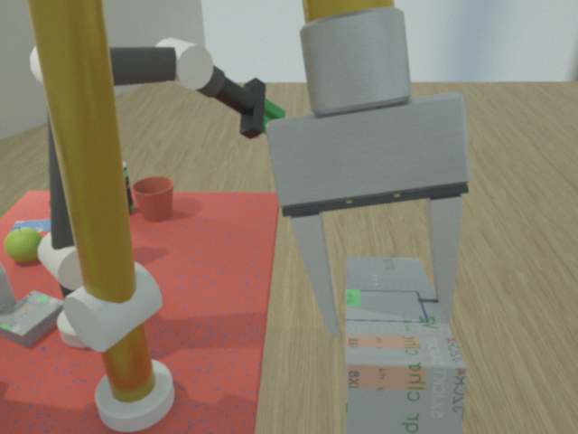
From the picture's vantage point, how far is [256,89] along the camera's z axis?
943 millimetres

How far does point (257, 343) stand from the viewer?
825 mm

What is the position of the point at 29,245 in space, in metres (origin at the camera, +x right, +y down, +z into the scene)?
(-0.508, 0.056, 0.996)

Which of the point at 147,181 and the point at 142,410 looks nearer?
the point at 142,410

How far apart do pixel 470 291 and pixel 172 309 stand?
1808 mm

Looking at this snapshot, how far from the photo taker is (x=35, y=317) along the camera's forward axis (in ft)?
2.769

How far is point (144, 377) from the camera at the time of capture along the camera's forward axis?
677 millimetres

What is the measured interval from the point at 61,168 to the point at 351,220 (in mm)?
2489

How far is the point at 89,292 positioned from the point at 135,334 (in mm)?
88

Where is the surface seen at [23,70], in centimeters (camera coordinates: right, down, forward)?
(-212.5, -117.6, 407.9)

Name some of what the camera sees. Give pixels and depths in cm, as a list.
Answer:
- box (398, 352): 31.0 cm
- card (34, 224): 115.0 cm

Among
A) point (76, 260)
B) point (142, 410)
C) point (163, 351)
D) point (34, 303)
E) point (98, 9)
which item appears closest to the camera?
point (98, 9)

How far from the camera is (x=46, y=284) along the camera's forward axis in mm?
964

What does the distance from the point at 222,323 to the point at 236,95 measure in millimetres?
397

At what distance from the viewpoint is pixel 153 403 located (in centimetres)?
68.3

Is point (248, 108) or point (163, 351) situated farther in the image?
point (248, 108)

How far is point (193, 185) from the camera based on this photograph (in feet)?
10.885

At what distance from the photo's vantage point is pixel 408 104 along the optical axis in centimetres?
34.2
